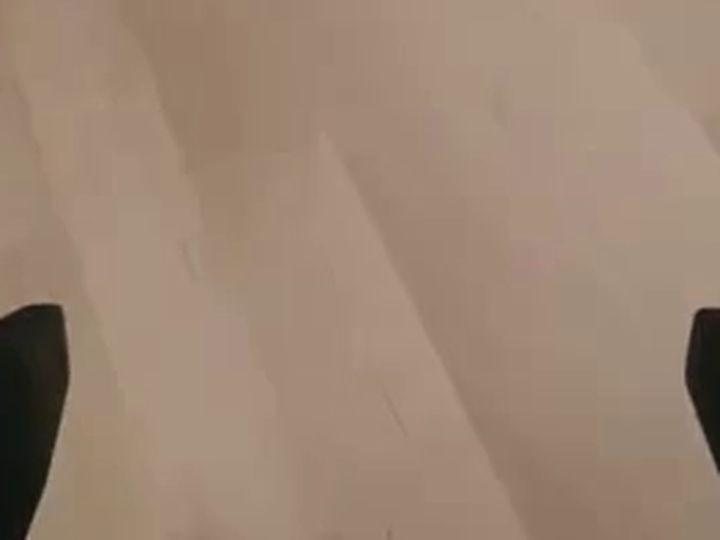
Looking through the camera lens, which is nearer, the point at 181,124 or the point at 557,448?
the point at 557,448

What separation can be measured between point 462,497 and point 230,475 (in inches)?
2.59

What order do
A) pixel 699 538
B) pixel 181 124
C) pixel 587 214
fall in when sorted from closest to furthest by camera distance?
1. pixel 699 538
2. pixel 587 214
3. pixel 181 124

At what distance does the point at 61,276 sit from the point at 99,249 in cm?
1.6

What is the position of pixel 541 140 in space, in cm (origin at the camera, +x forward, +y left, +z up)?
(25.6, -5.1, 3.7)

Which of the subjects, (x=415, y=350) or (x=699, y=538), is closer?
(x=699, y=538)

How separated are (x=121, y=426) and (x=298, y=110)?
11.2cm

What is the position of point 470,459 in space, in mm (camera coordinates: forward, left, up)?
(240, -28, -50)

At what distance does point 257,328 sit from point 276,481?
44 millimetres

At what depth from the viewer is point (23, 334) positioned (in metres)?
0.100

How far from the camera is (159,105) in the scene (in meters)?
0.292

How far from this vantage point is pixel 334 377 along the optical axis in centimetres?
25.5

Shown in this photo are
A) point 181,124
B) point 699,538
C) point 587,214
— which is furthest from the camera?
point 181,124

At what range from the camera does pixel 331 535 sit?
24.4 cm

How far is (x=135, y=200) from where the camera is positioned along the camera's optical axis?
285 mm

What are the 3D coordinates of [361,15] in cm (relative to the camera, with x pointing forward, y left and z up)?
(28.0, 0.0, 8.2)

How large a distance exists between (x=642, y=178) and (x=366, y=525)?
12.0cm

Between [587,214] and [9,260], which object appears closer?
[587,214]

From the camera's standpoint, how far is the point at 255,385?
26.0cm

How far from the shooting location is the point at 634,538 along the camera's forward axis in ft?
0.742

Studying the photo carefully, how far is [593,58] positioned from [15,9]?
210 mm

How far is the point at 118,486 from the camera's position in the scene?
0.263 meters

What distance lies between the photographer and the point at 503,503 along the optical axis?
9.29 inches
